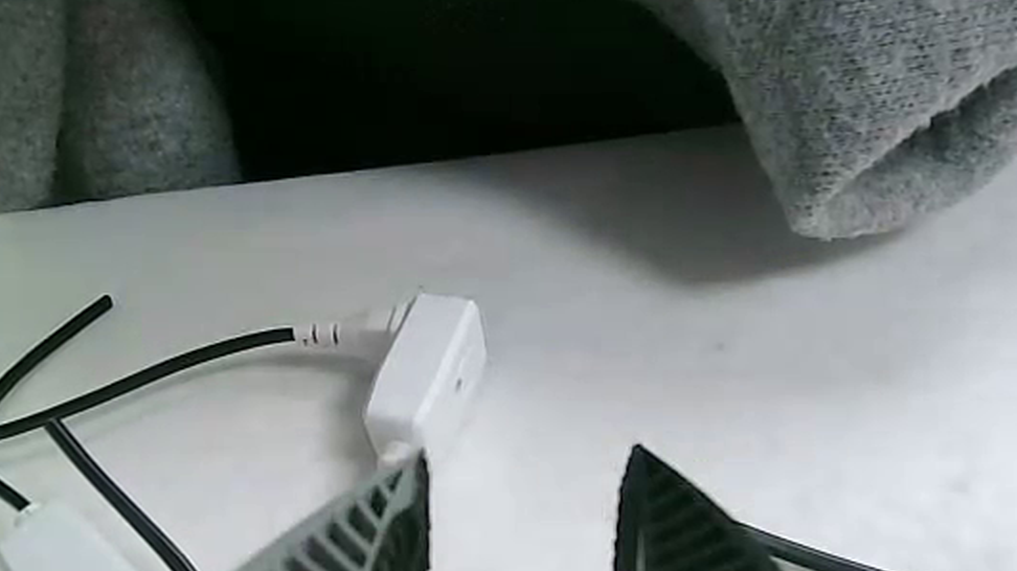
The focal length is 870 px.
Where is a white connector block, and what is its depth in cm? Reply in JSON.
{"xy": [429, 376], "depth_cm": 23.3}
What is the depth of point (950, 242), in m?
0.273
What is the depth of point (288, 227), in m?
0.320
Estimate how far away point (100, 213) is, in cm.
34.2
